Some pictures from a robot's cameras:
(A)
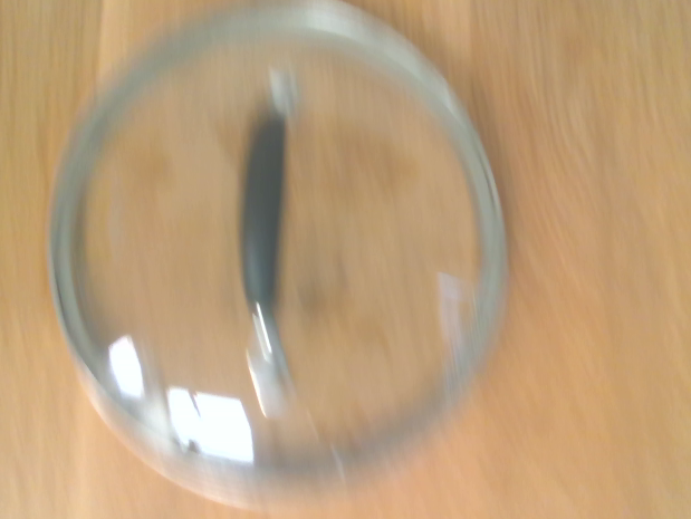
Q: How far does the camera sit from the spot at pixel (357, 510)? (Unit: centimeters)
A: 25.9
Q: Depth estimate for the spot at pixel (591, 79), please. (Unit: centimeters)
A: 28.3
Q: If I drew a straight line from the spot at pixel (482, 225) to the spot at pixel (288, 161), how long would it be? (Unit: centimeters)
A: 8.3
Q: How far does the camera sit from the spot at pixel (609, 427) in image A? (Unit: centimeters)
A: 26.5
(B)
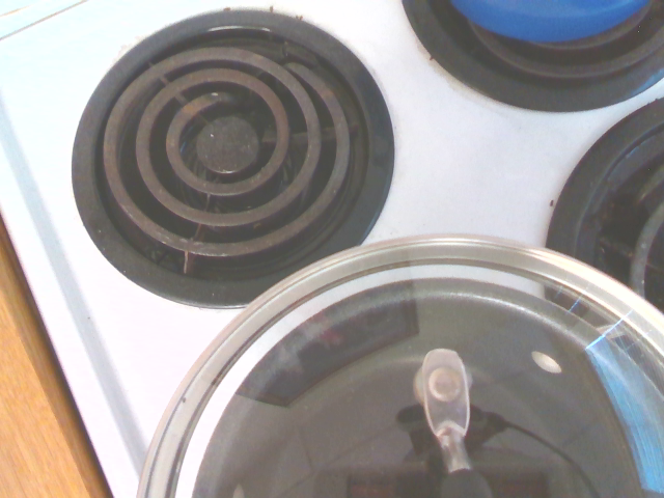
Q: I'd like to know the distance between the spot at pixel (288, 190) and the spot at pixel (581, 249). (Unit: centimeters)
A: 16.0
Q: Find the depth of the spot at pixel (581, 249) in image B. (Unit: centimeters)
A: 33.6
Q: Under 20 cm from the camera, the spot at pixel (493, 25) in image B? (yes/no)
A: no
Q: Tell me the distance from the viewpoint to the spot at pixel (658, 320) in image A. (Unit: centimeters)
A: 26.7
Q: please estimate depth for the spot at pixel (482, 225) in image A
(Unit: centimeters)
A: 27.5
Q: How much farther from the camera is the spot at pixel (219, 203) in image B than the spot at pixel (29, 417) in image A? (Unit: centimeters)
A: 8.8
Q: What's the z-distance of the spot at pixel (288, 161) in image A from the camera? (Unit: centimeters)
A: 27.7
